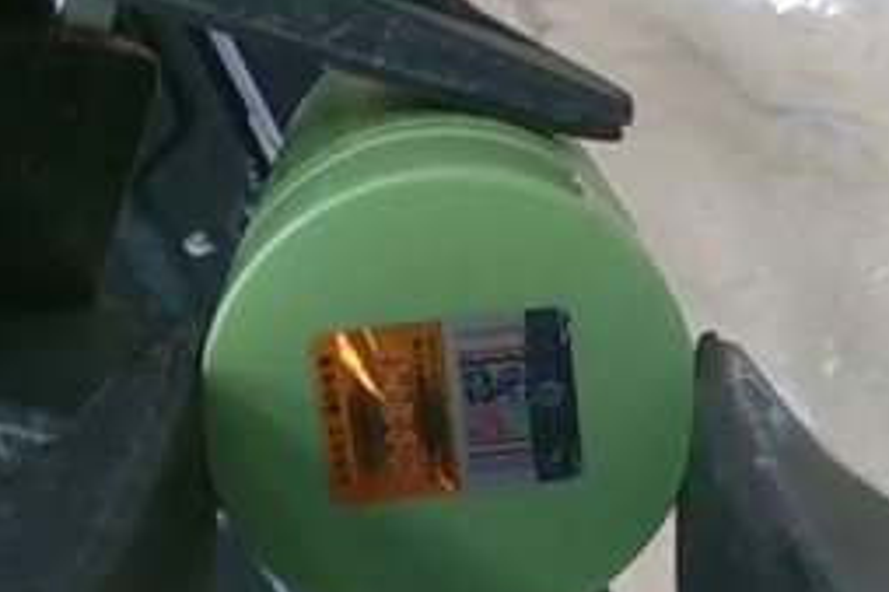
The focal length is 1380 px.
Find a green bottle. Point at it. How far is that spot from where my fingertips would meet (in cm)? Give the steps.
Where the fingertips would meet: pixel (455, 369), depth: about 14.9 cm
Green bottle: pixel (446, 373), depth: about 13.2 cm
Forward = object depth - fingertip depth = 13.2 - 14.9 = -1.7 cm
Right of the fingertips: about -0.1 cm
Down from the fingertips: about -0.2 cm
Straight-line distance = sqrt(forward^2 + right^2 + down^2) = sqrt((-1.7)^2 + (-0.1)^2 + (-0.2)^2) = 1.7 cm
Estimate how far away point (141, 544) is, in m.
0.11
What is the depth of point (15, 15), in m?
0.19
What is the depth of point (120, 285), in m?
0.47
